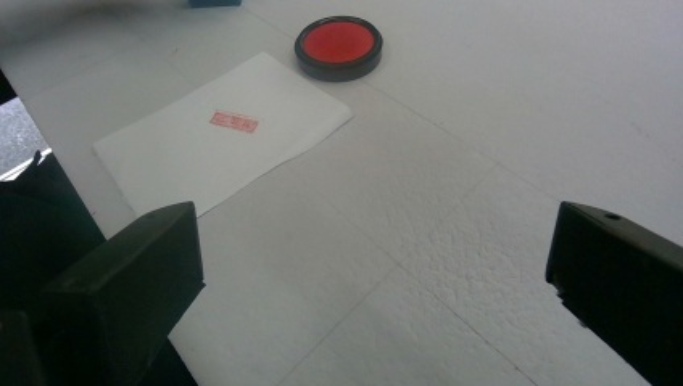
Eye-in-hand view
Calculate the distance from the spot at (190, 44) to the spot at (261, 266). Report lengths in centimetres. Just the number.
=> 22.4
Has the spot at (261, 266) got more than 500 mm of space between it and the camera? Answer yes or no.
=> no
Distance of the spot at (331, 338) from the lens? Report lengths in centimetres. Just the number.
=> 16.6
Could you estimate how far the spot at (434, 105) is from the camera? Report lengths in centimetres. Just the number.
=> 24.6
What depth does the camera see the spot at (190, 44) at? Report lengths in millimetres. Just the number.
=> 305
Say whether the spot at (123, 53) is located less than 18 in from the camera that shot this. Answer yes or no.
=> yes
